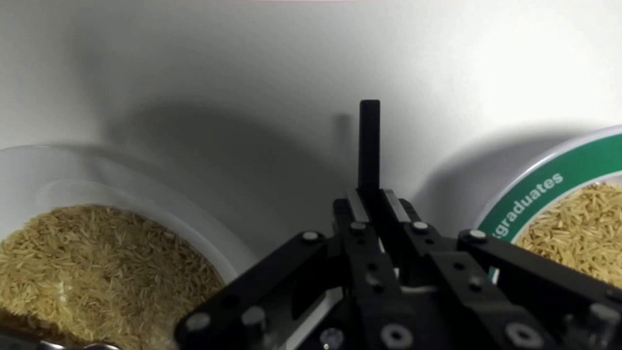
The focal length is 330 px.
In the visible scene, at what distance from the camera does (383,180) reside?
20.0 centimetres

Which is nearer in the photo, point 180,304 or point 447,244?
point 447,244

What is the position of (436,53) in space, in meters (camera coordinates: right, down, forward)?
(0.073, -0.068, 0.186)

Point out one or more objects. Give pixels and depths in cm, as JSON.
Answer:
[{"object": "green-rimmed bowl", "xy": [532, 197], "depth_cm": 14.6}, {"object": "spoon", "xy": [369, 146], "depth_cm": 16.6}, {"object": "white bowl", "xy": [160, 204], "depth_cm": 19.2}]

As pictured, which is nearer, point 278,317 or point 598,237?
point 278,317

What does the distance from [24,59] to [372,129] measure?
215 millimetres

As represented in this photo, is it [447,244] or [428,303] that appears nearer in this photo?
[428,303]

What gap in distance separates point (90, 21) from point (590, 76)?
0.29m

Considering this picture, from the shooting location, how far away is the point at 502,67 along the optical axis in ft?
0.60

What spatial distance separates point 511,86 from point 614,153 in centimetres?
6.1

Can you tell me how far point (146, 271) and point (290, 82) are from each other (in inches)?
5.72

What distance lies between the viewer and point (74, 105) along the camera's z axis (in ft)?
0.68

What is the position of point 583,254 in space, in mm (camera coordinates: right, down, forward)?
(150, 43, 180)

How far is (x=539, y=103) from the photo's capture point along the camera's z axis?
18.6 centimetres

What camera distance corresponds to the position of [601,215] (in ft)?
0.57

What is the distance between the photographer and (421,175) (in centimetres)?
19.7

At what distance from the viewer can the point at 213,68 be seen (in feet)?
0.65

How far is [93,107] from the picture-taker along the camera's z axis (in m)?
0.21
